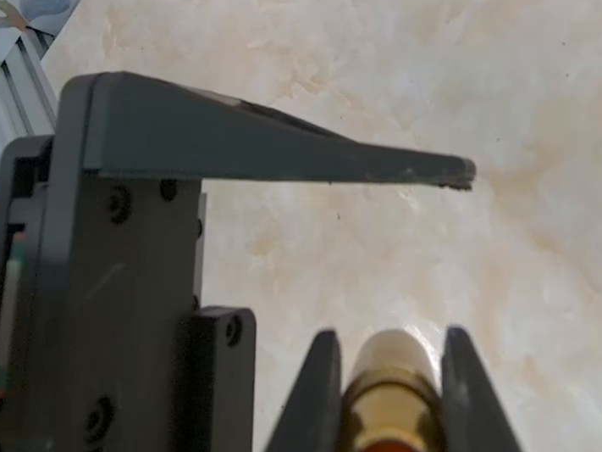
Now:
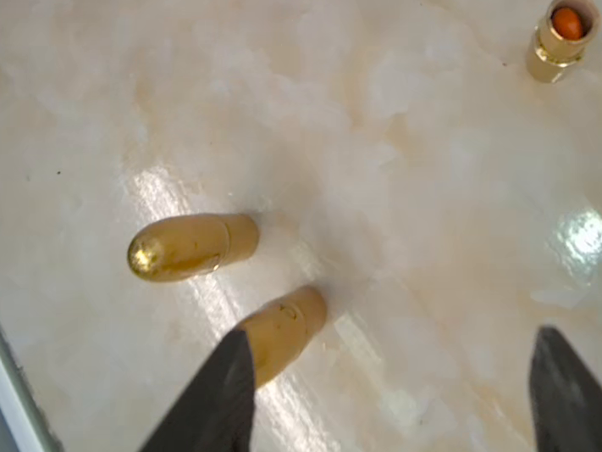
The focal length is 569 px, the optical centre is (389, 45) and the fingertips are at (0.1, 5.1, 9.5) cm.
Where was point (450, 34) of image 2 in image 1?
[562, 276]
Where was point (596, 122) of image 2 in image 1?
out of view
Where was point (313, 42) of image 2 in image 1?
[449, 288]
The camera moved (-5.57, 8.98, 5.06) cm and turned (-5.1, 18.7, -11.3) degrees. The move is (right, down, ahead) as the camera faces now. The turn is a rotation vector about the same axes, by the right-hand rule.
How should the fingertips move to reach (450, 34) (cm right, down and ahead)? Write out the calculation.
Same point in image 1: (562, 276)
Lens distortion: small, but non-square pixels can throw off triangulation
Depth ≈ 24.7 cm
Right of the camera = (x - centre x) × depth / focal length = (450 - 389) × 24.7 / 569 = 2.6 cm
Down from the camera = (y - centre y) × depth / focal length = (34 - 45) × 24.7 / 569 = -0.5 cm
From the fingertips = (right, down, depth) - fingertips = (2.6, -0.5, 24.7) - (0.1, 5.1, 9.5) = (2.5, -5.6, 15.2) cm
Would closing now pinch that exact spot? no
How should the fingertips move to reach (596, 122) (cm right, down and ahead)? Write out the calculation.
Same point in image 1: out of view, so can't triangulate
Depth ≈ 23.0 cm
Right of the camera ≈ 8.4 cm
Down from the camera ≈ 2.9 cm
From the fingertips = (right, down, depth) - fingertips = (8.4, 2.9, 23.0) - (0.1, 5.1, 9.5) = (8.3, -2.2, 13.5) cm
Would closing now pinch that exact spot? no
